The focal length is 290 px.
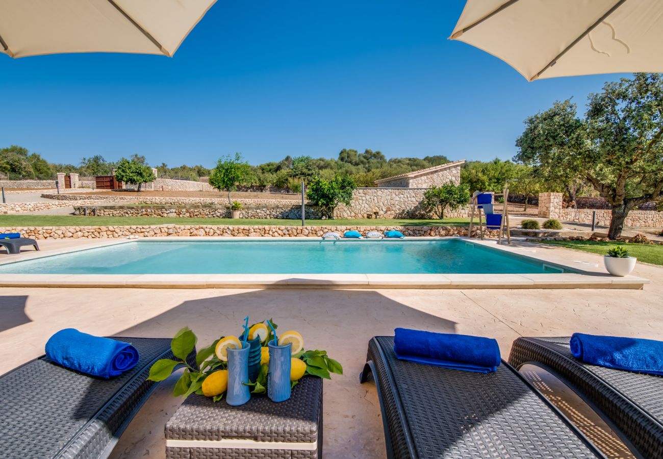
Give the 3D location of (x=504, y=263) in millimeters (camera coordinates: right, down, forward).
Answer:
(4277, 838, 7105)

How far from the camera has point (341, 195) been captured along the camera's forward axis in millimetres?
15461

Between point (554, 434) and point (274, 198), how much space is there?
81.2ft

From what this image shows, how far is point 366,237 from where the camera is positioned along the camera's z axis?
405 inches

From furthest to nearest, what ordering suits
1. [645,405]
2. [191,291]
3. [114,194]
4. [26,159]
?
[26,159], [114,194], [191,291], [645,405]

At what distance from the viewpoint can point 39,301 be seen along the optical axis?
3.52 metres

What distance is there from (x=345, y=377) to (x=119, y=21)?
3.08 meters

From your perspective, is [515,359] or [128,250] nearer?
[515,359]

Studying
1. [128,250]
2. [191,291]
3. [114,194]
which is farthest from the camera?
[114,194]

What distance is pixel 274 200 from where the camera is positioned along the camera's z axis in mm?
22719

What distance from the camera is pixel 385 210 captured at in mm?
17047

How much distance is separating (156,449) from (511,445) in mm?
1596

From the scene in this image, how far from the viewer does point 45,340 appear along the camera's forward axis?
8.23ft

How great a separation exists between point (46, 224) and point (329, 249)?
10272 millimetres

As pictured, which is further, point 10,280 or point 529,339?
point 10,280

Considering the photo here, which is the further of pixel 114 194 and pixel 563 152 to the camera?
pixel 114 194

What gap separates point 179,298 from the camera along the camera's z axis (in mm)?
3674

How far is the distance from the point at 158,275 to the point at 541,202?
810 inches

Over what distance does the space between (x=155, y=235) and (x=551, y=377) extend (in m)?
11.6

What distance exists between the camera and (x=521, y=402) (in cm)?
129

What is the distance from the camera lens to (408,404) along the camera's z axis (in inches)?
48.6

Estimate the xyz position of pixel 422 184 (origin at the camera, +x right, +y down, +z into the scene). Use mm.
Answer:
(5870, -2877, 18547)

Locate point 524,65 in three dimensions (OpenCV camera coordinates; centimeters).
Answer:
(175, -149, 261)
